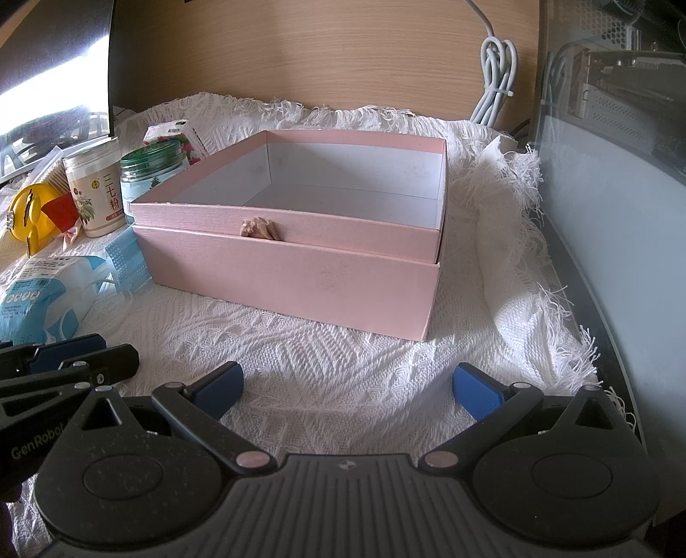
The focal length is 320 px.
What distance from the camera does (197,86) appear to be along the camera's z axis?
0.384 meters

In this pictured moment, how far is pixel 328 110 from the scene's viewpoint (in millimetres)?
372

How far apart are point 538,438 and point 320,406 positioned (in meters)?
0.099

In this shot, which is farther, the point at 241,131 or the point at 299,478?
the point at 241,131

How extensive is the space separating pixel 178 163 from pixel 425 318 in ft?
0.834

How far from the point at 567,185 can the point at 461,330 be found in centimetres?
14.5

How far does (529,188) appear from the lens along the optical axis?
227 mm

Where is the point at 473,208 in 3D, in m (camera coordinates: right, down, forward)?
(0.117, -0.074, 0.277)

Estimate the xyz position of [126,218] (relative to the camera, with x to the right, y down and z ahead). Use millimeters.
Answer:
(-216, -68, 252)

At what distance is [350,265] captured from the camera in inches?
5.89

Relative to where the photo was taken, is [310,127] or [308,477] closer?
[308,477]

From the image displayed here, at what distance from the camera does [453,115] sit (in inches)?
13.36

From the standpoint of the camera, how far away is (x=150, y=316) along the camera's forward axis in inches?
7.09

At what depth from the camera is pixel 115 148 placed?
24.8 cm

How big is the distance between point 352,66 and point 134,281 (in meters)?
0.348

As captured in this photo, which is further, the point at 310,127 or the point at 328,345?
the point at 310,127

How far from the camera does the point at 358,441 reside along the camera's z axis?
122 millimetres

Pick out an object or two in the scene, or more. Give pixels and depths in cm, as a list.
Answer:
- box (300, 275): 16.2 cm
